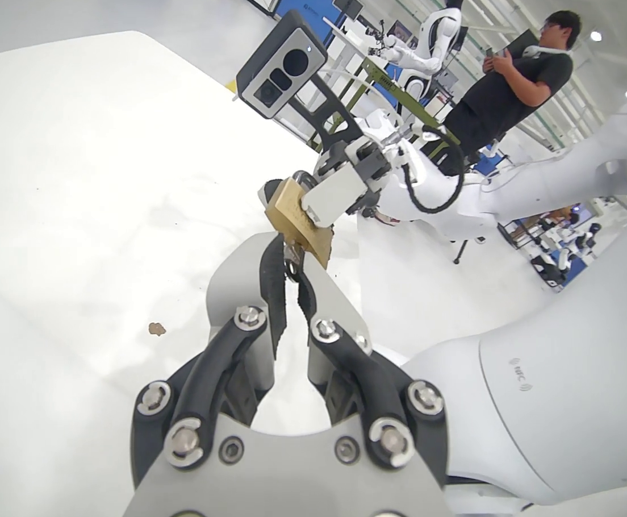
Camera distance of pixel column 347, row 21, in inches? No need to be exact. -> about 148in
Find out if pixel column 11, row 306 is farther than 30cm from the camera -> nope
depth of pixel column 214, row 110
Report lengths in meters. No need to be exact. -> about 0.50m
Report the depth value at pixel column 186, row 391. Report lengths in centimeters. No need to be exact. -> about 7cm
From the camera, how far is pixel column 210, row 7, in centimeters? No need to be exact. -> about 330cm
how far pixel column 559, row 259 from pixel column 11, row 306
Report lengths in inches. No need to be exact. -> about 237in
